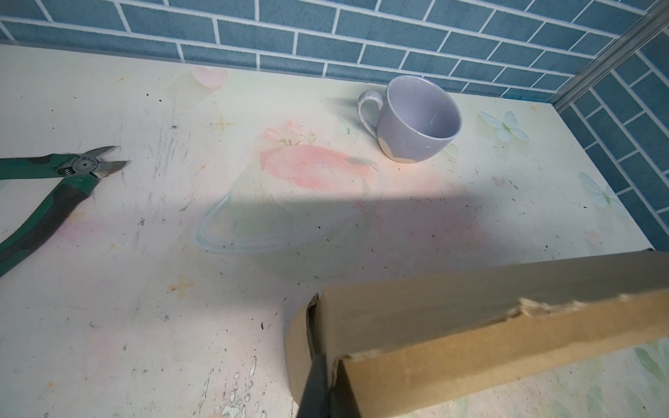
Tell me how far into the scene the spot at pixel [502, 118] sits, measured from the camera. 20.1 in
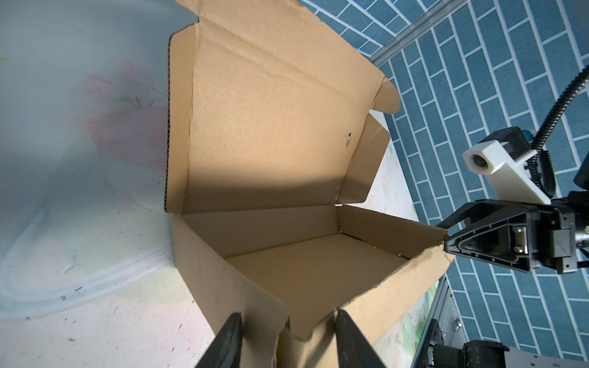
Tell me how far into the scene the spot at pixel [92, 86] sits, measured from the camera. 7.5 in
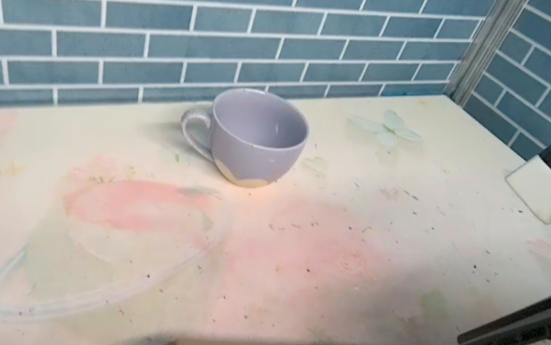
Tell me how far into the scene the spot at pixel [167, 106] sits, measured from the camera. 24.6 in
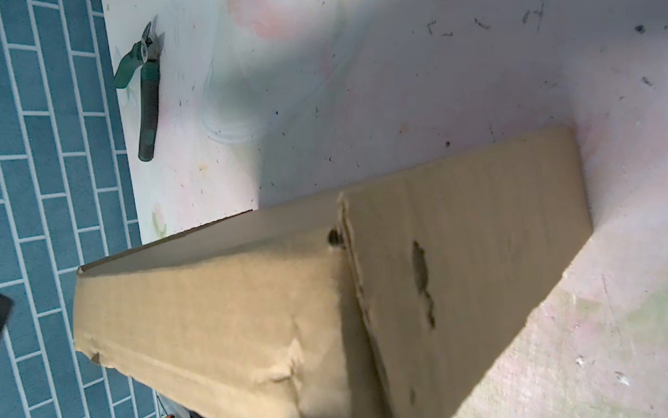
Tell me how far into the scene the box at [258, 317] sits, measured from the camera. 3.5 in
